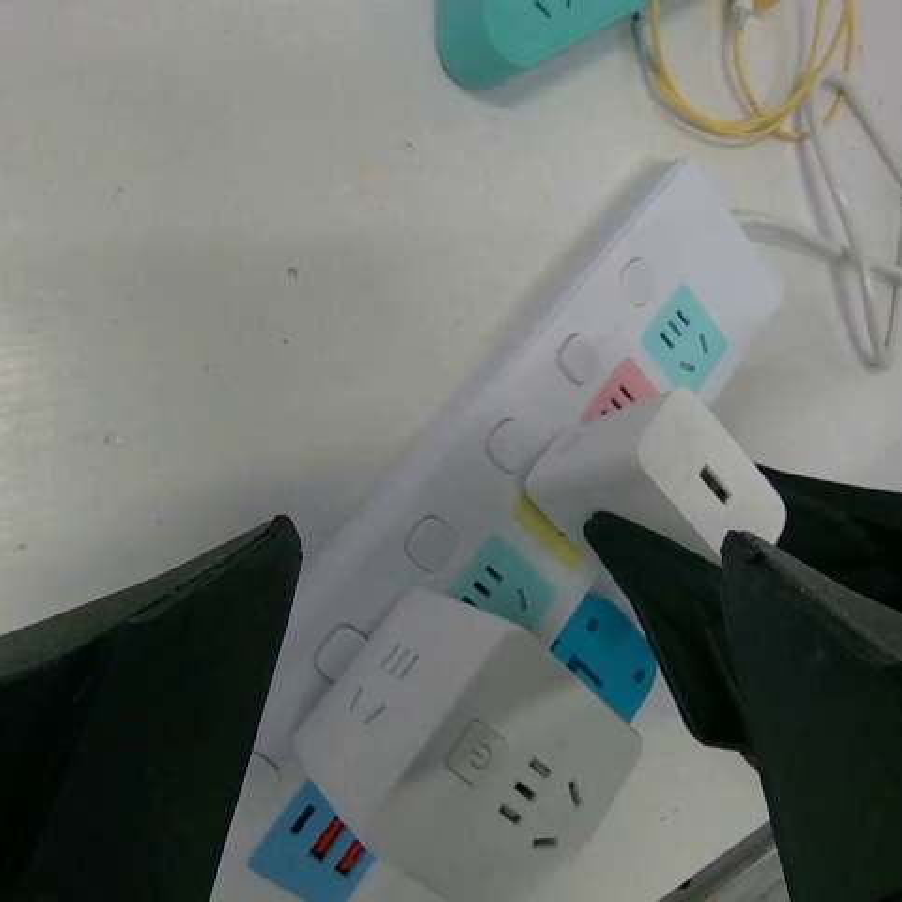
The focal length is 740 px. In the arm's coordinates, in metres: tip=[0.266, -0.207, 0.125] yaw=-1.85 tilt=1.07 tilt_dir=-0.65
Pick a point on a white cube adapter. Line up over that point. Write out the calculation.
White cube adapter: at (658, 465)
Going straight down, the gripper lands at: (348, 531)
Gap right in the image ≈ 0.056 m
Gap up in the image ≈ 0.019 m
Image right, in the arm's axes = (cos(yaw), sin(yaw)) = (cos(-1.85), sin(-1.85)) = (-0.276, -0.961)
Image up, in the arm's axes = (-sin(yaw), cos(yaw)) = (0.961, -0.276)
Move = gap right × image right + gap up × image up = 0.056 × (-0.276, -0.961) + 0.019 × (0.961, -0.276) = (0.003, -0.059) m
Target = tip + move = (0.266, -0.207) + (0.003, -0.059) = (0.269, -0.266) m
Length of the move = √(0.003² + (-0.059)²) = 0.059 m
Lined up already (within 0.02 m)? 0.059 ≥ 0.02, so no
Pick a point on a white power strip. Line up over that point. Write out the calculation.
White power strip: at (666, 311)
Going straight down, the gripper lands at: (348, 531)
Gap right in the image ≈ 0.116 m
Gap up in the image ≈ 0.084 m
Image right, in the arm's axes = (cos(yaw), sin(yaw)) = (cos(-1.85), sin(-1.85)) = (-0.276, -0.961)
Image up, in the arm's axes = (-sin(yaw), cos(yaw)) = (0.961, -0.276)
Move = gap right × image right + gap up × image up = 0.116 × (-0.276, -0.961) + 0.084 × (0.961, -0.276) = (0.049, -0.135) m
Target = tip + move = (0.266, -0.207) + (0.049, -0.135) = (0.315, -0.342) m
Length of the move = √(0.049² + (-0.135)²) = 0.144 m
Lined up already (within 0.02 m)? 0.144 ≥ 0.02, so no
